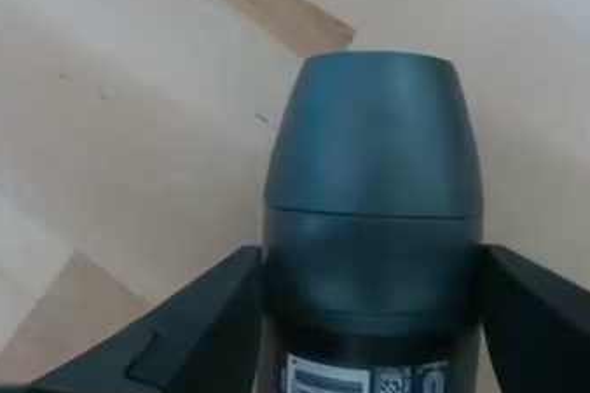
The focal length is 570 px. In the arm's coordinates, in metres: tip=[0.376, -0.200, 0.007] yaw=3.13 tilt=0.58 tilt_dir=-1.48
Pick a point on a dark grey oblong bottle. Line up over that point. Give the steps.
Dark grey oblong bottle: at (372, 224)
Where the gripper would land: (380, 266)
Offset right in the picture ≈ -0.002 m
Offset up in the picture ≈ 0.006 m
Picture right, in the arm's axes = (cos(yaw), sin(yaw)) = (cos(3.13), sin(3.13)) = (-1.000, 0.012)
Picture up, in the arm's axes = (-sin(yaw), cos(yaw)) = (-0.012, -1.000)
Move = offset right · picture right + offset up · picture up = -0.002 · (-1.000, 0.012) + 0.006 · (-0.012, -1.000) = (0.002, -0.006) m
Target = tip + move = (0.376, -0.200) + (0.002, -0.006) = (0.378, -0.206) m
Length of the move = √(0.002² + (-0.006)²) = 0.006 m
Already lined up (within 0.02 m)? 0.006 < 0.02, so yes
